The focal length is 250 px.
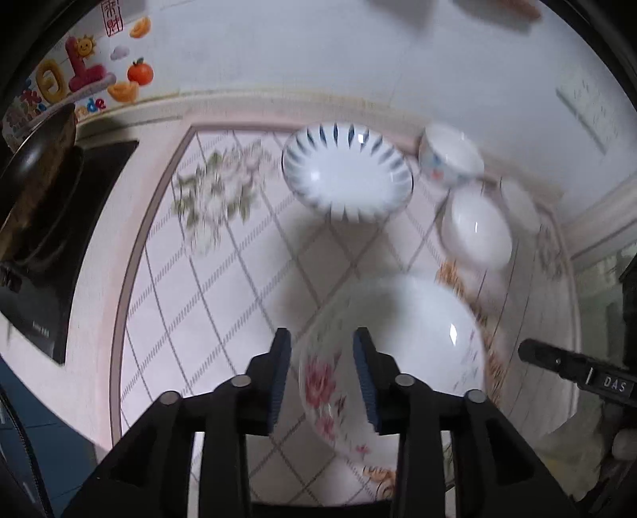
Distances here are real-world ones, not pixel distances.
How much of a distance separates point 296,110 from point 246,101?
82mm

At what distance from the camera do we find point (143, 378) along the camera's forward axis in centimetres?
19.4

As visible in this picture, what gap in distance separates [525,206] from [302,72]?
49.9 centimetres

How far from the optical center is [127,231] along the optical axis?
24.1 cm

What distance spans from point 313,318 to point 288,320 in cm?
2.6

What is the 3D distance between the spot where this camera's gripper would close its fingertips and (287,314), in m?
0.111

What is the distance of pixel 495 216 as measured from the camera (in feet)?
0.882

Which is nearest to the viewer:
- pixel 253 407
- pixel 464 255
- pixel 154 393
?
pixel 253 407

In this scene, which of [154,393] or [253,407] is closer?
[253,407]

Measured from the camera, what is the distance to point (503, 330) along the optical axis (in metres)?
0.268

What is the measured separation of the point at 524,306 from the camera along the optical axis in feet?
0.945

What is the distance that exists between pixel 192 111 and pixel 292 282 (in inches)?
13.59

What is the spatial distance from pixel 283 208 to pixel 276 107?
0.624ft

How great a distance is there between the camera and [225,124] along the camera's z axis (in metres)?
0.309

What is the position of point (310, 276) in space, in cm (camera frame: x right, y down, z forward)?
(-1.1, 0.9, 24.8)

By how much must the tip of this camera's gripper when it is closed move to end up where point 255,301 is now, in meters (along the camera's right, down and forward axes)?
(-0.065, -0.001, 0.104)

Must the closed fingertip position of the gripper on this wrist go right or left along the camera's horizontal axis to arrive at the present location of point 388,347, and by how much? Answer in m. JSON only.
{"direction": "right", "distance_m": 0.067}

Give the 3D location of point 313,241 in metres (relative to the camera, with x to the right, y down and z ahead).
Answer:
(-0.008, -0.028, 0.261)

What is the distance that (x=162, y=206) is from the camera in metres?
0.255

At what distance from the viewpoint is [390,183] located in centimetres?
31.1

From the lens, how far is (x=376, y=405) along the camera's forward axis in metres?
0.064

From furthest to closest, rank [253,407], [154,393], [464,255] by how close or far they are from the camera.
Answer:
[464,255]
[154,393]
[253,407]

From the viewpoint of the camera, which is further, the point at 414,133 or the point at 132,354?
the point at 414,133

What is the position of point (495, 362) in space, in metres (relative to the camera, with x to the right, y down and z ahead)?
(0.240, 0.130, 0.253)

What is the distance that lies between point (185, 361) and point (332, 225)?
0.218 m

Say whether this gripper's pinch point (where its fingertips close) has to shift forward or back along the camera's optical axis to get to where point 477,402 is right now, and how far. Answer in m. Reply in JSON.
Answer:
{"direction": "back", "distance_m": 0.076}

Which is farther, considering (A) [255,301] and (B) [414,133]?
(B) [414,133]
